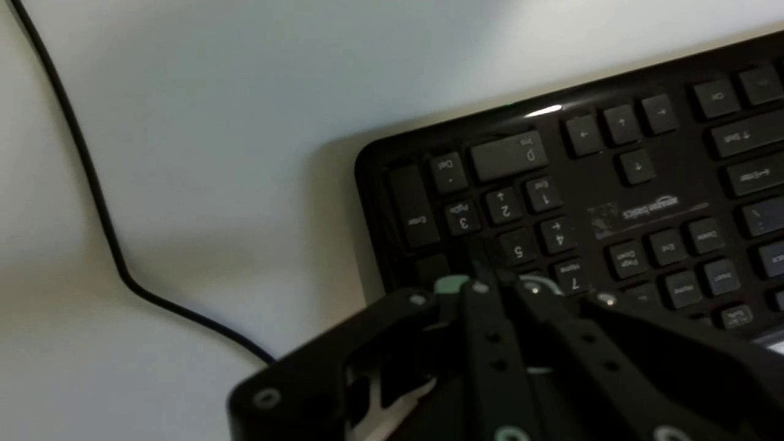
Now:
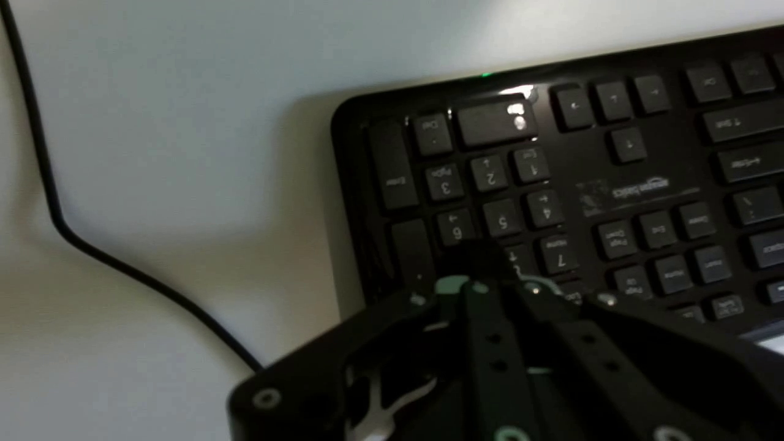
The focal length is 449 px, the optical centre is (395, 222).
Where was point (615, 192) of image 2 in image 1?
[625, 214]
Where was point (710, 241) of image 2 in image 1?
[720, 254]
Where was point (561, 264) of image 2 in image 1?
[575, 287]
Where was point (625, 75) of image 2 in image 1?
[633, 97]
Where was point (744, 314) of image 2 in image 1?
[753, 322]
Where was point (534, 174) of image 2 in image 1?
[546, 203]
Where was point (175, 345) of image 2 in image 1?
[232, 374]
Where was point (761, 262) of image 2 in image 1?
[770, 271]
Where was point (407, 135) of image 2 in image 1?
[425, 175]
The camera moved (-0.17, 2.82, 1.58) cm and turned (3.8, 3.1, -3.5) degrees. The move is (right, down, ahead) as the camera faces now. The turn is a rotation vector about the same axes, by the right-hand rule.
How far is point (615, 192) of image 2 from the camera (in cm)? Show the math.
Match in image 1: (625, 214)
Lens distortion: small
Without the rotation = (625, 214) rotated by (-3.8, -3.1, 3.5) degrees = (595, 257)
Disparity in y = 257 - 192 = 65 px
Pixels from centre = 257 - 222 = 35 px
Depth = (focal length * move down - pixels from centre * move ahead) / disparity = (449 * 2.82 - 35 * 1.58) / 65 = (1266.18 - 55.3) / 65 = 1210.88 / 65 = 18.6 cm
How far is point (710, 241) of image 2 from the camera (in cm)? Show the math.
Match in image 1: (720, 254)
Lens distortion: small
Without the rotation = (720, 254) rotated by (-3.8, -3.1, 3.5) degrees = (683, 301)
Disparity in y = 301 - 241 = 60 px
Pixels from centre = 301 - 222 = 79 px
Depth = (focal length * move down - pixels from centre * move ahead) / disparity = (449 * 2.82 - 79 * 1.58) / 60 = (1266.18 - 124.82) / 60 = 1141.36 / 60 = 19.0 cm
